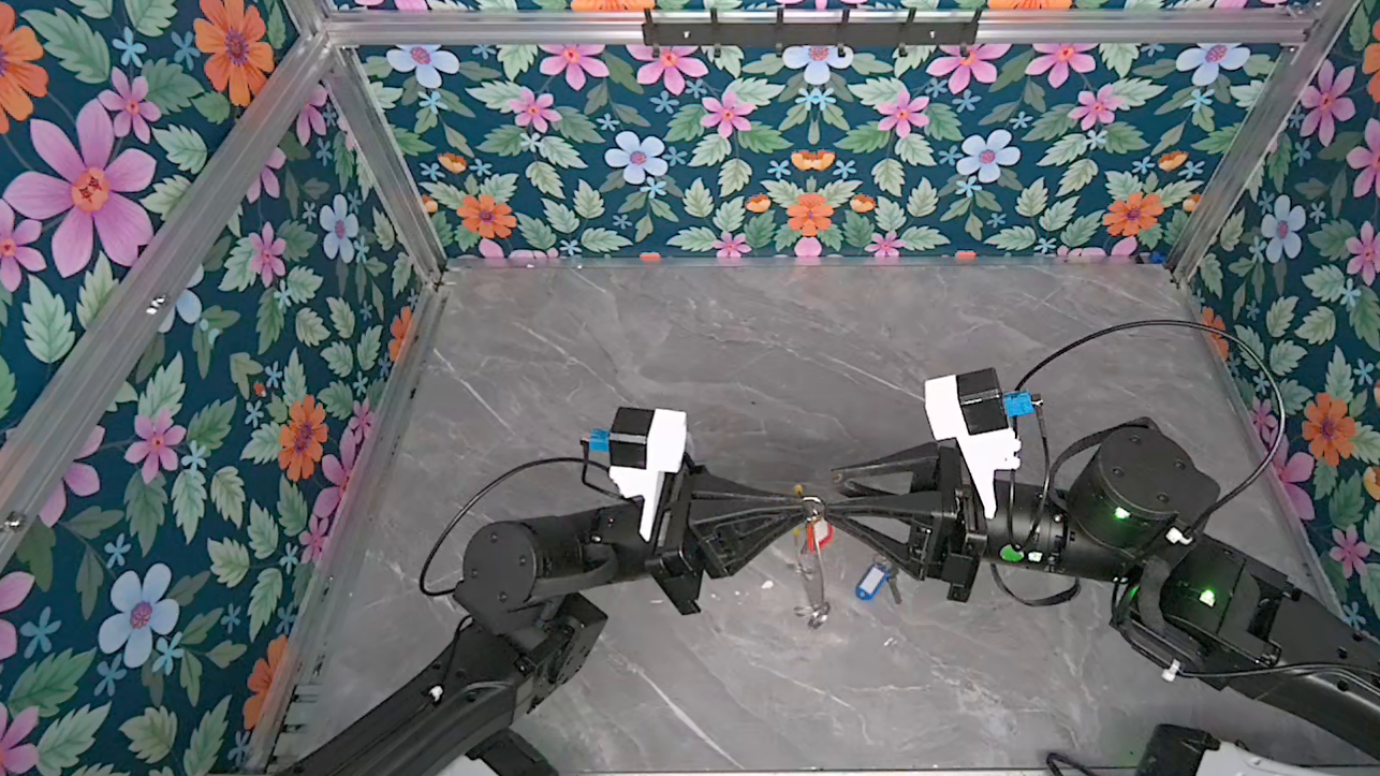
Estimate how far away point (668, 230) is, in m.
1.228
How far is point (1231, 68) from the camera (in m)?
1.014
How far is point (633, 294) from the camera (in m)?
1.192
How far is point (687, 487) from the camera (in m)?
0.557
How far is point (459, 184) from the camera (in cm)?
115.2
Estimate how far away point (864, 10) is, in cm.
94.6
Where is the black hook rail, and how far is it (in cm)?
(846, 34), 94.1 cm
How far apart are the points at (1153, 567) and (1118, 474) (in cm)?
6.8
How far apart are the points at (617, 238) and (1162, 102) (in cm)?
80.3
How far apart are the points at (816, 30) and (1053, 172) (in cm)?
43.1
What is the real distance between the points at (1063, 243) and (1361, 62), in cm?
43.8
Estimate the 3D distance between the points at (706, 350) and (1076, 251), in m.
0.622
